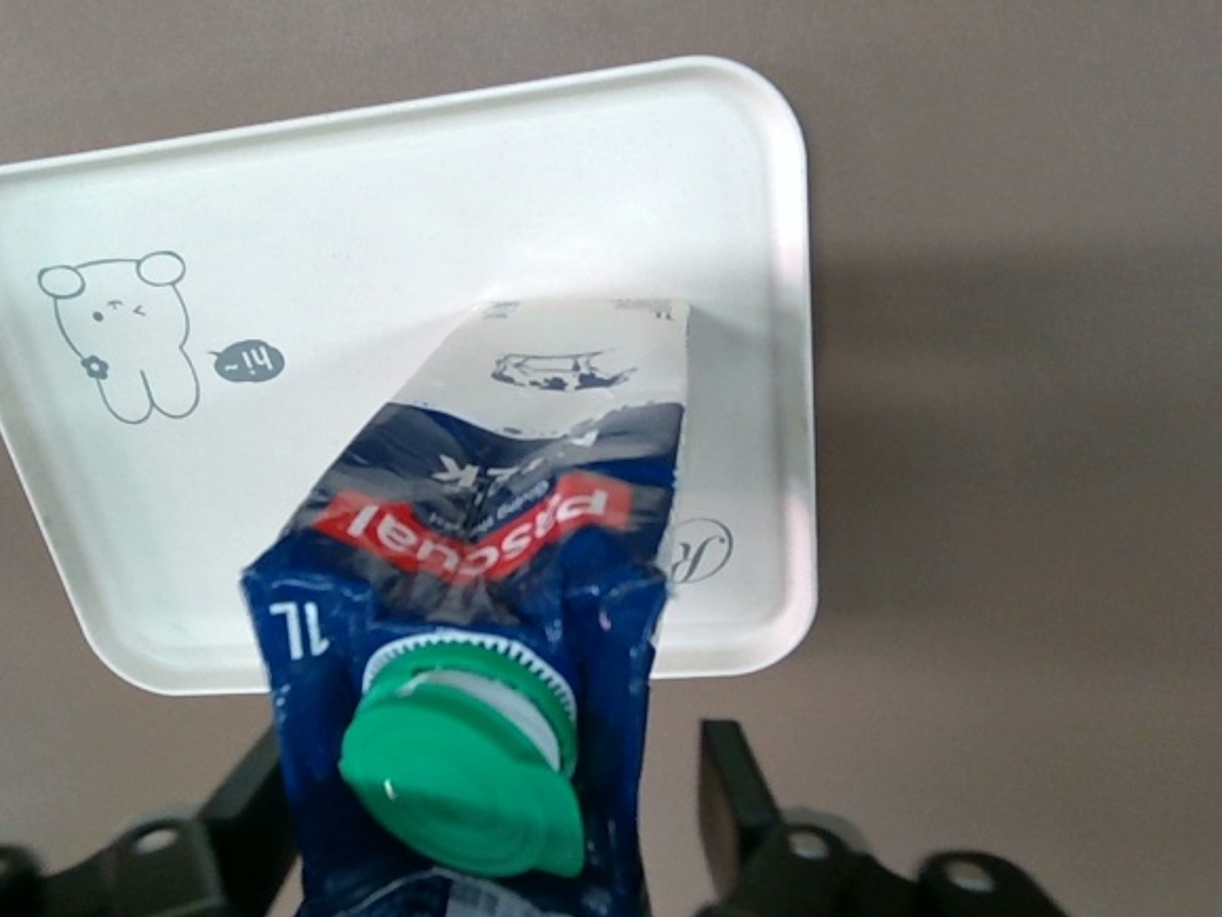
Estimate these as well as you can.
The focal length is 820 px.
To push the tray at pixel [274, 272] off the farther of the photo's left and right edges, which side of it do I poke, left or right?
Left.

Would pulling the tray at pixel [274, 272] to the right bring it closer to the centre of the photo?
Yes.

